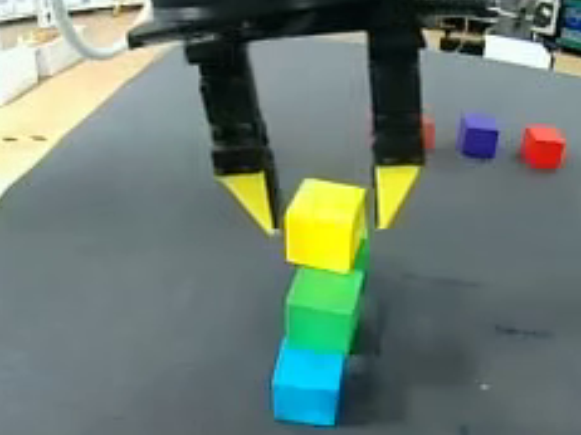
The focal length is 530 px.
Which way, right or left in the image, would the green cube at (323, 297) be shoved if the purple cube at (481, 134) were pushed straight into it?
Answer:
left
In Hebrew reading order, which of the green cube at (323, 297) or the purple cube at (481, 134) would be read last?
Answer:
the green cube
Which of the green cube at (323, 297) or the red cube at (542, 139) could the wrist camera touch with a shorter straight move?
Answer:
the green cube
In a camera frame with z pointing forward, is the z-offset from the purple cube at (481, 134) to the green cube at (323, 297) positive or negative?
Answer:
negative
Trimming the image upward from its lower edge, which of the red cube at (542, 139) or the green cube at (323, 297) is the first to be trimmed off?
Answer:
the green cube
